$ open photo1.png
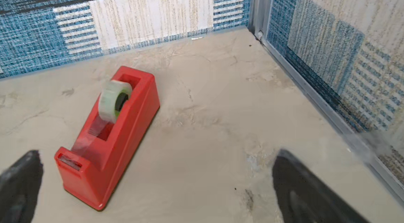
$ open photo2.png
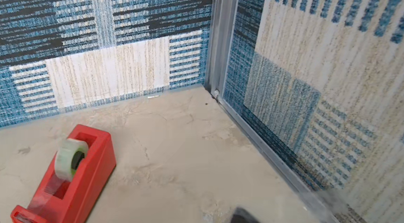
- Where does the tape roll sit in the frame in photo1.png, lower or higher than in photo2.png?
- Higher
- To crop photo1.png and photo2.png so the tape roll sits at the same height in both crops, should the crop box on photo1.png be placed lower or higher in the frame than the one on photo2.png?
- Higher
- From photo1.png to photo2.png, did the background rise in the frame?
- No
